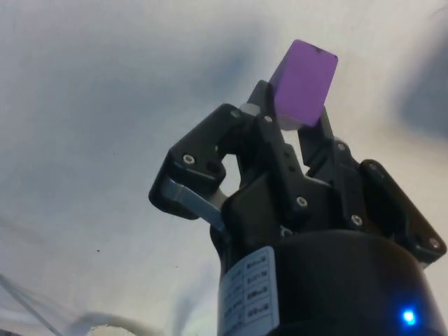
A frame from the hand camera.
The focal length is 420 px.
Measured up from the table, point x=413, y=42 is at 0.0 cm.
